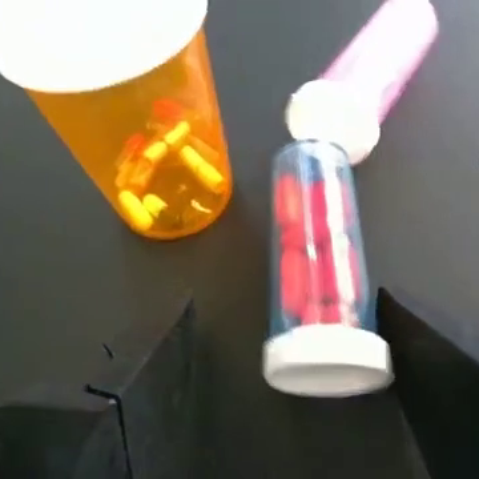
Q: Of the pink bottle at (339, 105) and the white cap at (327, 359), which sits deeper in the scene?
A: pink bottle
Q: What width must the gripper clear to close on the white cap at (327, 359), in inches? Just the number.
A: 1.0
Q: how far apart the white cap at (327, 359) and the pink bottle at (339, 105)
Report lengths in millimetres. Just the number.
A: 74
